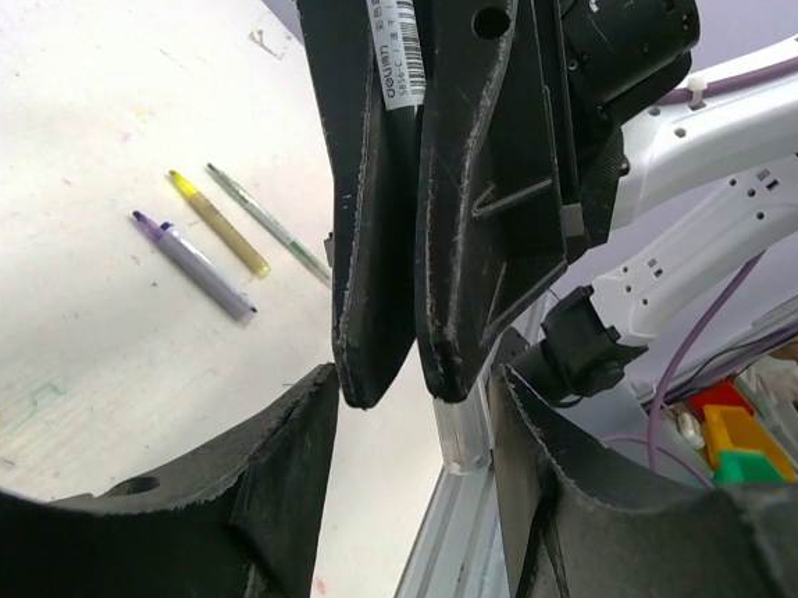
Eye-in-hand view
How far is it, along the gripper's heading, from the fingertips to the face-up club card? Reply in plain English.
The camera can't see the face-up club card from here.
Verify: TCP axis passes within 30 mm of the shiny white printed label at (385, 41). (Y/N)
N.
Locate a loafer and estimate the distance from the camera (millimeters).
I can't see the loafer here.
